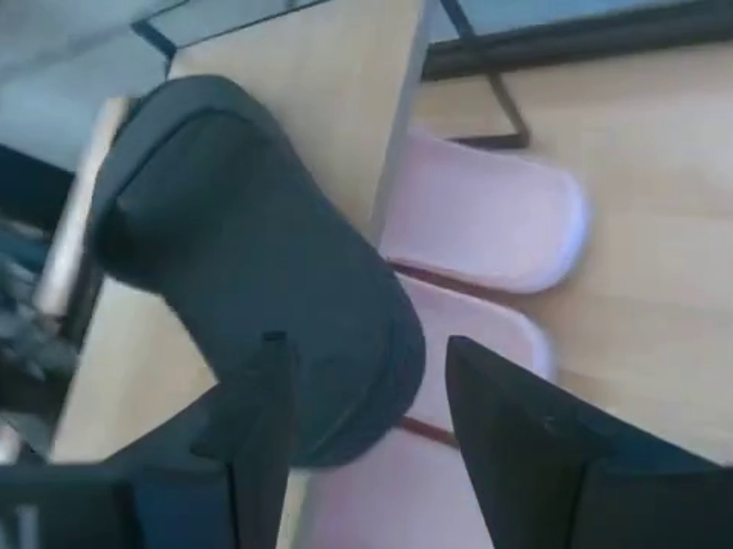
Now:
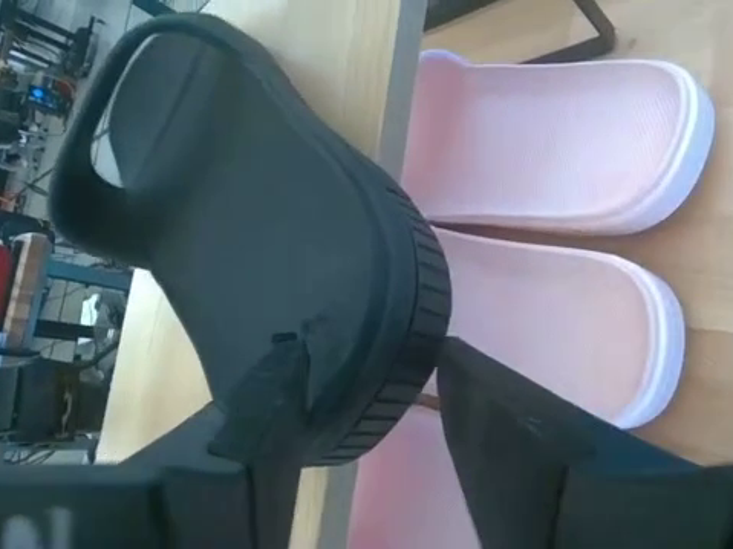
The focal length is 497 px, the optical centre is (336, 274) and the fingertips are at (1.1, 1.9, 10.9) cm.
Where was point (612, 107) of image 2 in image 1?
[522, 197]
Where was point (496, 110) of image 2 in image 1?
[433, 178]
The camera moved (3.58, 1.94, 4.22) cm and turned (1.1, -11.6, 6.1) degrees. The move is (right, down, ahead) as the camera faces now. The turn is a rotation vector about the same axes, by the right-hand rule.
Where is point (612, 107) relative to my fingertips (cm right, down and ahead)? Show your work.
Same point in image 1: (522, 197)
Lens distortion: small
With the camera's turn undone = (522, 197) rotated by (-1.1, 11.6, -6.1) degrees = (637, 172)
Parallax in y = 172 − 107 = 65 px
Pixels from centre = 172 − 274 = -102 px
Depth = (focal length × move down − pixels from centre × move ahead) ÷ parallax = (497 × 1.94 − (-102) × 4.22) ÷ 65 = (964.18 − (-430.44)) ÷ 65 = 1394.62 ÷ 65 = 21.5 cm
Right of the camera ≈ 12.1 cm
Down from the camera ≈ -7.3 cm
Offset = (right, down, depth) − fingertips = (12.1, -7.3, 21.5) − (1.1, 1.9, 10.9) = (11.0, -9.2, 10.6) cm
Would the fingertips close on that exact spot? no
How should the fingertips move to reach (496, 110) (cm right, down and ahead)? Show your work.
Same point in image 1: (433, 178)
Lens distortion: small
With the camera's turn undone = (433, 178) rotated by (-1.1, 11.6, -6.1) degrees = (531, 166)
Parallax in y = 166 − 110 = 56 px
Pixels from centre = 166 − 274 = -108 px
Depth = (focal length × move down − pixels from centre × move ahead) ÷ parallax = (497 × 1.94 − (-108) × 4.22) ÷ 56 = (964.18 − (-455.76)) ÷ 56 = 1419.94 ÷ 56 = 25.4 cm
Right of the camera = (x − centre x) × depth ÷ focal length = (496 − 336) × 25.4 ÷ 497 = 8.2 cm
Down from the camera = (y − centre y) × depth ÷ focal length = (110 − 274) × 25.4 ÷ 497 = -8.4 cm
Offset = (right, down, depth) − fingertips = (8.2, -8.4, 25.4) − (1.1, 1.9, 10.9) = (7.1, -10.3, 14.5) cm
Would the fingertips close on that exact spot? no
